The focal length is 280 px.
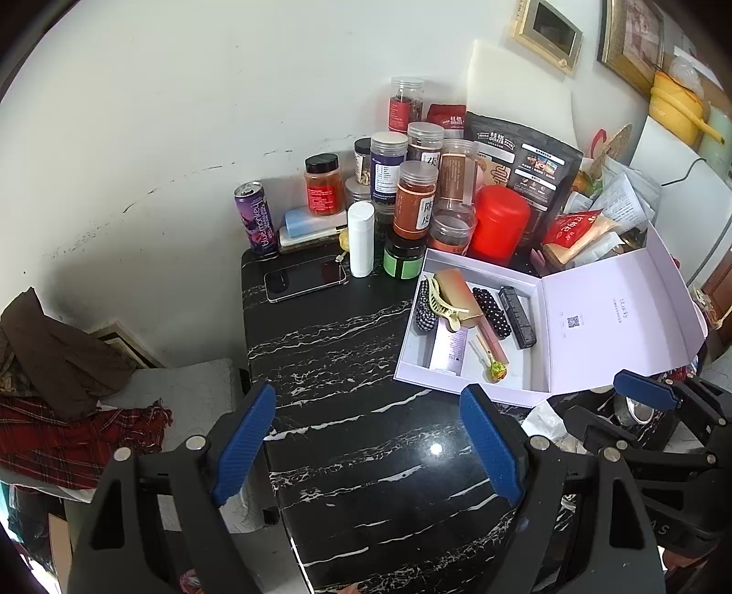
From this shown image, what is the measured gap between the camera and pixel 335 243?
1.800 feet

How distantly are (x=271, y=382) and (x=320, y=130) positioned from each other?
429mm

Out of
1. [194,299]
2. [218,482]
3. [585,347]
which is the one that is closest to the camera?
[218,482]

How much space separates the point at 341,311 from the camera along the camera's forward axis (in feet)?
1.512

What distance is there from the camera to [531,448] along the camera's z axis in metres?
0.069

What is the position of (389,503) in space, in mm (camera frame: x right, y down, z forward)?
(30, 244, 291)

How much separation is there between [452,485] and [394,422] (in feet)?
0.391

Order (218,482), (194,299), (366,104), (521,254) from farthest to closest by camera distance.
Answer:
(194,299) > (521,254) > (366,104) > (218,482)

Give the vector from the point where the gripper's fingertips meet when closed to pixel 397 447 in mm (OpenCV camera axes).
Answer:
(43, 146, 205)

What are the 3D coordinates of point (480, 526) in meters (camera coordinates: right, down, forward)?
(0.151, 0.285, 0.263)

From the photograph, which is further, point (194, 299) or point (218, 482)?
point (194, 299)

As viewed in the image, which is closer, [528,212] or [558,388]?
[558,388]

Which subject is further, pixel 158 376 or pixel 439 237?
pixel 158 376

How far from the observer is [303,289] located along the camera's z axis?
480 millimetres

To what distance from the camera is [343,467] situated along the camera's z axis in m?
0.319

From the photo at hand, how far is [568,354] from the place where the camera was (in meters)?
0.319

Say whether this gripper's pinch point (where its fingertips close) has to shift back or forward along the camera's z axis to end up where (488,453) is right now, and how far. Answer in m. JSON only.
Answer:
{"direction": "back", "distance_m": 0.048}

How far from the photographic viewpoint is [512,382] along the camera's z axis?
1.241ft

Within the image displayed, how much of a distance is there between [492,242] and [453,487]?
39.4 cm

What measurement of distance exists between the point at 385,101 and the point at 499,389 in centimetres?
50.6

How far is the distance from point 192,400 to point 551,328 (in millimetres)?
829

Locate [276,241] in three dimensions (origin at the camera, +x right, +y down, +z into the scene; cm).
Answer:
(-17.8, -13.6, 53.7)

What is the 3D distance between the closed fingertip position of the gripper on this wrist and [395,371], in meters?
0.259

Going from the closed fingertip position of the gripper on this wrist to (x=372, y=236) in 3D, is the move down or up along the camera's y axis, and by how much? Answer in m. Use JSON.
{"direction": "up", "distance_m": 0.151}

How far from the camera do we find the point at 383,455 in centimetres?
32.8

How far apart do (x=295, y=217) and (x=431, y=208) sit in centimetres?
25.7

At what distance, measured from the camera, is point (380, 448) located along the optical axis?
1.098 ft
